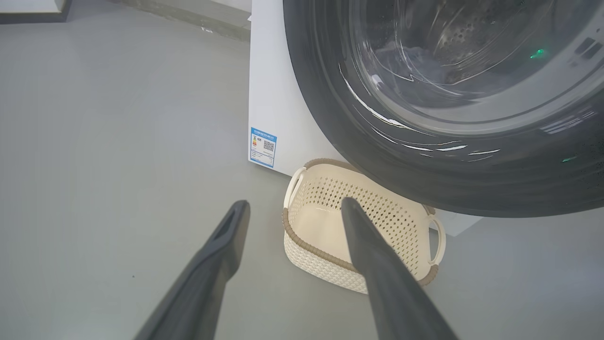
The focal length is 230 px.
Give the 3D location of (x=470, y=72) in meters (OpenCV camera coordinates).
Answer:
(0.247, -0.138, 0.329)

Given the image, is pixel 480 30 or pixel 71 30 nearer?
pixel 480 30

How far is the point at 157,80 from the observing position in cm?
74.7

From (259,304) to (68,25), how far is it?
1.378 meters

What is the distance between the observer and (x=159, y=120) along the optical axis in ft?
2.076

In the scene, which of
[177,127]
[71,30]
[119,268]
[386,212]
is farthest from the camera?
[71,30]

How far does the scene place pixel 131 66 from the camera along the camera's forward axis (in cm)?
77.7

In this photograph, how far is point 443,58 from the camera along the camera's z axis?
0.331 m

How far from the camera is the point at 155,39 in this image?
908 millimetres

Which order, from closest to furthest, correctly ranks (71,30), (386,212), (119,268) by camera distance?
(119,268) < (386,212) < (71,30)

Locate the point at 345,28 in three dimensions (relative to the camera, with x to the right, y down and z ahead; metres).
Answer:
(0.061, -0.193, 0.317)

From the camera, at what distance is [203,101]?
72.9cm

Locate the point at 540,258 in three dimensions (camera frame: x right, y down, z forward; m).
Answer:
(0.630, 0.244, 0.575)

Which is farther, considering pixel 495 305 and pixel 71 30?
pixel 71 30

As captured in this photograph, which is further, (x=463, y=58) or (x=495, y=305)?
(x=495, y=305)

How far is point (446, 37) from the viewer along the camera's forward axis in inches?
12.44

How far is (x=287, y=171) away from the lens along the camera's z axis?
0.559 meters

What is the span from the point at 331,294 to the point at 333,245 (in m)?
0.098

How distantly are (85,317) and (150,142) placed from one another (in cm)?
38.6

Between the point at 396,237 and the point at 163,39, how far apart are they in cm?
111.3

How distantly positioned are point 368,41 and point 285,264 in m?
0.411

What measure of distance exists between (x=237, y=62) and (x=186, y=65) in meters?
0.189

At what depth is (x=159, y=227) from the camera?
442 millimetres
